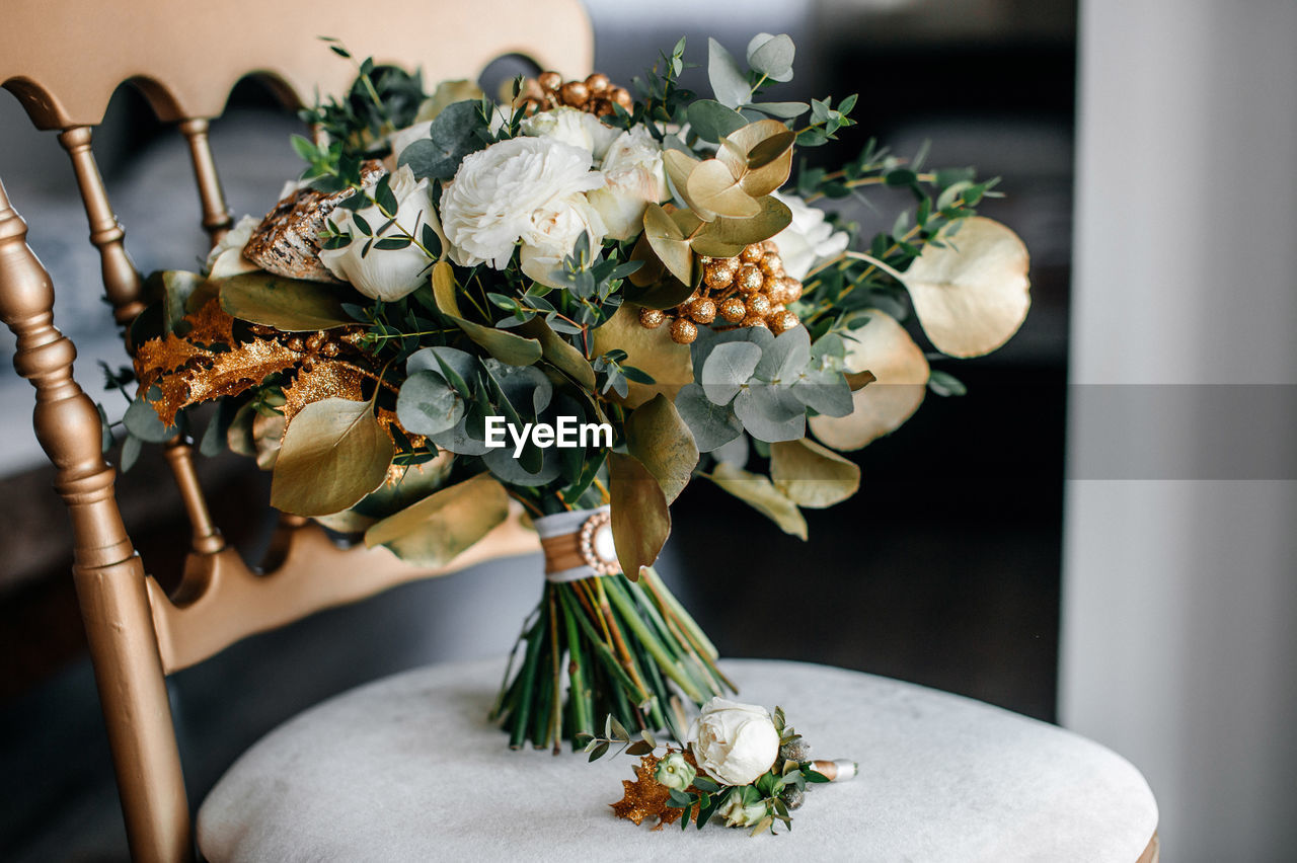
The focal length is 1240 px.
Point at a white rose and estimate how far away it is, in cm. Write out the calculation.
Location: (520, 204)
Edge pixels: (444, 226), (602, 180)
Apparent size = √((602 - 444)² + (226 - 180)²) = 165 px
True size ≈ 6.2 cm
Depth = focal length · true size / apparent size = 1240 · 6.2 / 165 = 46.6 cm
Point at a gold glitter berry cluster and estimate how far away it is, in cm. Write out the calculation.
Location: (735, 296)
Edge pixels: (640, 323), (795, 279)
Apparent size = √((795 - 640)² + (323 - 279)²) = 161 px
True size ≈ 6.4 cm
Depth = focal length · true size / apparent size = 1240 · 6.4 / 161 = 49.3 cm
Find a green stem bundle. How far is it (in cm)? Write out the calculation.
Location: (606, 662)
Edge pixels: (497, 699), (702, 634)
Apparent size = √((702 - 497)² + (699 - 634)²) = 215 px
True size ≈ 10.4 cm
Depth = focal length · true size / apparent size = 1240 · 10.4 / 215 = 60.0 cm
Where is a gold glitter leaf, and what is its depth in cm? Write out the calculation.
Location: (207, 362)
Edge pixels: (137, 376), (300, 352)
Apparent size = √((300 - 137)² + (376 - 352)²) = 165 px
True size ≈ 6.9 cm
Depth = focal length · true size / apparent size = 1240 · 6.9 / 165 = 51.9 cm
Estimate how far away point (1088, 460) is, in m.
0.83
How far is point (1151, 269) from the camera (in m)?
0.78
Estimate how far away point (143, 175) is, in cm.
82.0
